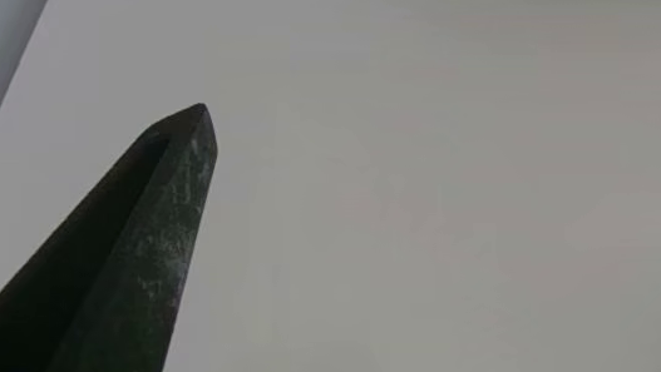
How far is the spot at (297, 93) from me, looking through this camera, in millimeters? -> about 439 millimeters
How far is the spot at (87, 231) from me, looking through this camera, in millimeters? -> about 97 millimeters
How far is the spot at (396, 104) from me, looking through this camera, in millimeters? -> about 424 millimeters
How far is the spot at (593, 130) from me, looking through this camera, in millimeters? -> about 396 millimeters
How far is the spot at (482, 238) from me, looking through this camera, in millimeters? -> about 366 millimeters
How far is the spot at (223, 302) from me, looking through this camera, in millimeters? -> about 365 millimeters
